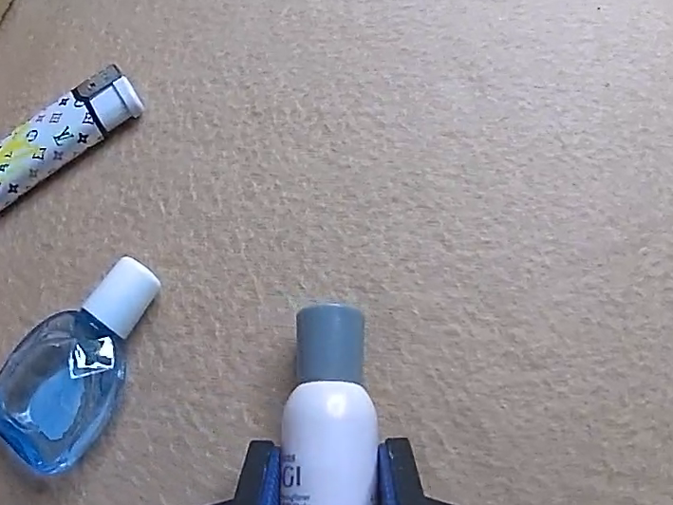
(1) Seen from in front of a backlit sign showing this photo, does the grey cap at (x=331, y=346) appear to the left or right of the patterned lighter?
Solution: right
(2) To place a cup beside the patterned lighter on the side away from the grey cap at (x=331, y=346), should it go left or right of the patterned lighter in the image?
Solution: left
